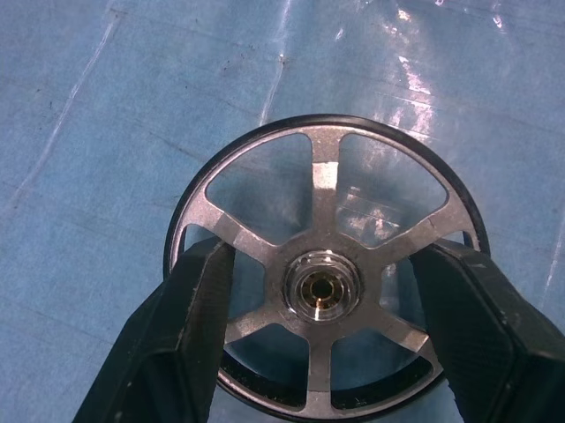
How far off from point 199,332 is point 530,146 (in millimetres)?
119

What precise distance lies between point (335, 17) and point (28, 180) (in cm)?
13.2

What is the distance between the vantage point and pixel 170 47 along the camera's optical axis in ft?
0.437

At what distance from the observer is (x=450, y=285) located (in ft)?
0.256

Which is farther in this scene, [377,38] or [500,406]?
[377,38]

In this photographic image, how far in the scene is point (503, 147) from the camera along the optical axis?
0.116 metres

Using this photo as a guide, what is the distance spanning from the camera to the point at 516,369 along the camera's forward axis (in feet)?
0.193

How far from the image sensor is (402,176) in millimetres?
117

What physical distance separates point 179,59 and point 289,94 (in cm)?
4.5

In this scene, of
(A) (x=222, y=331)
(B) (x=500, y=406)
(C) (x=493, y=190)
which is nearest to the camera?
(B) (x=500, y=406)

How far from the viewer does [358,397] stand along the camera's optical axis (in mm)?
99

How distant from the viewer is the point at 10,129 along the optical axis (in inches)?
5.34

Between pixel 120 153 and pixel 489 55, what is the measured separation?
138 mm

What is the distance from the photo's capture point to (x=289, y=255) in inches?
3.65

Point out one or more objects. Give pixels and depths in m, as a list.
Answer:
- spoked rotor (323, 287): 0.093 m

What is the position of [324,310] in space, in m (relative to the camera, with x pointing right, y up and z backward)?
(0.010, -0.025, -0.093)

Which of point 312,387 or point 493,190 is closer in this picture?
point 312,387

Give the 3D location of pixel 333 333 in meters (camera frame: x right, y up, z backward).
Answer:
(0.013, -0.032, -0.093)
